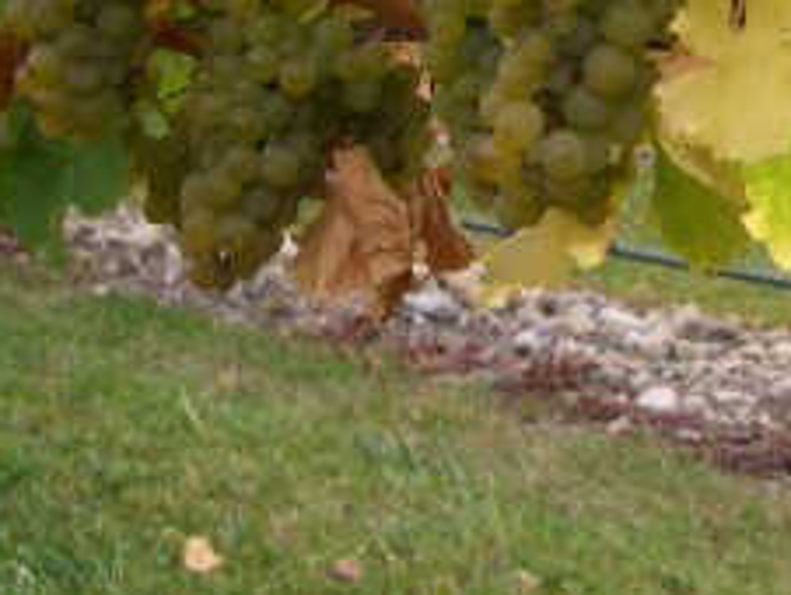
Please tell me the depth of the brown dried leaf at <355, 232> as seen from the camera. Report lengths in centimeters.
Answer:
116.1
Please tell me the depth of the bunch of green grapes at <565, 15> as seen from the camera. Report lengths in centimeters.
Answer:
100.2
Do you know how wide the brown dried leaf at <355, 232> is, in centimeters?
Answer:
5.4
